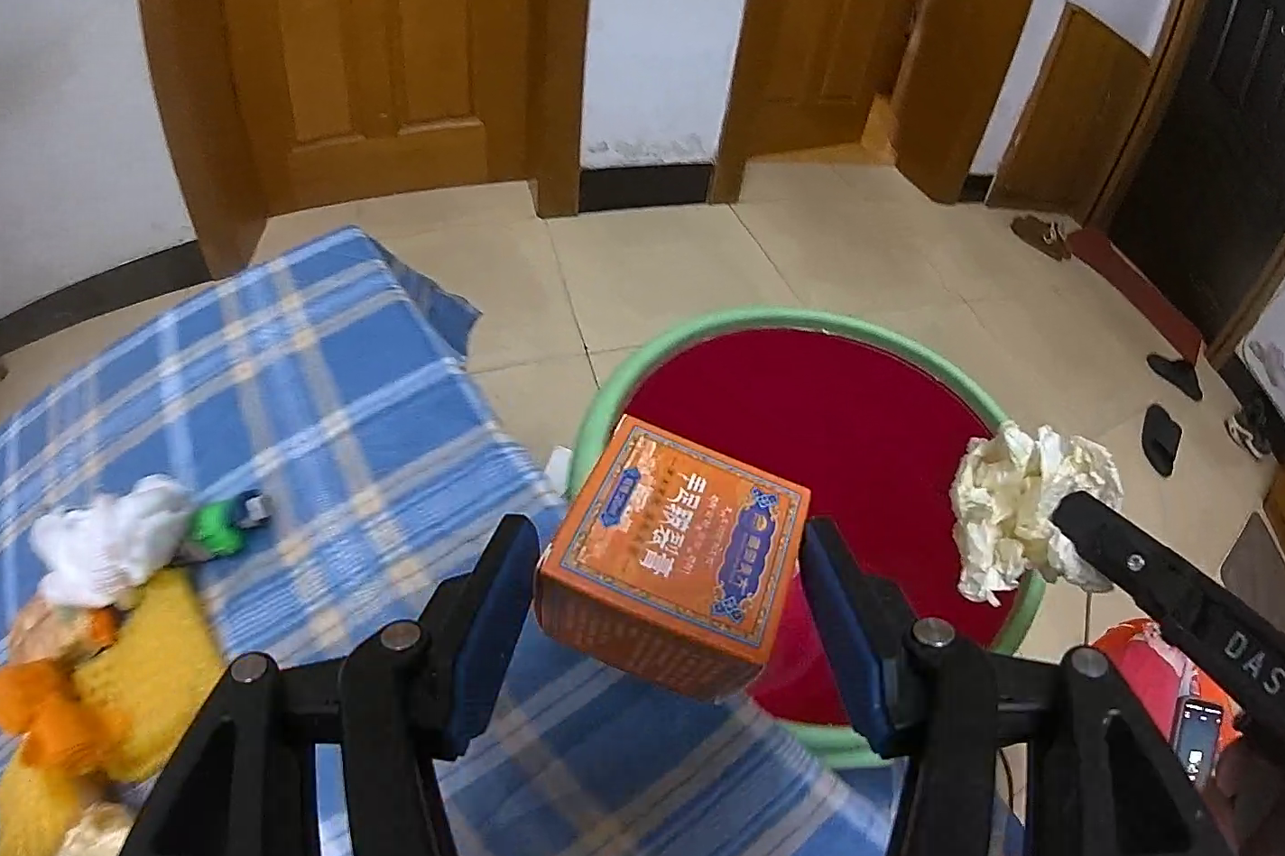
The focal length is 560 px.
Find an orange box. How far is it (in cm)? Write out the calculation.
Pixel: (671, 555)
Edges: (564, 517), (785, 608)
Span in the image = sqrt((785 - 564)^2 + (608 - 517)^2) = 239 px
Real span ≈ 4.5 cm
Distance from the camera = focal length * real span / span in the image = 560 * 4.5 / 239 = 10.5 cm
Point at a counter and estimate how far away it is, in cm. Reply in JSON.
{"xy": [319, 374], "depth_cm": 22.8}
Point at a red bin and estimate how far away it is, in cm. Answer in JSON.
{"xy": [825, 409], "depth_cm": 36.3}
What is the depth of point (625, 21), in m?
0.989
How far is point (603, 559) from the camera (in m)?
0.097
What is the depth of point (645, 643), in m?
0.097
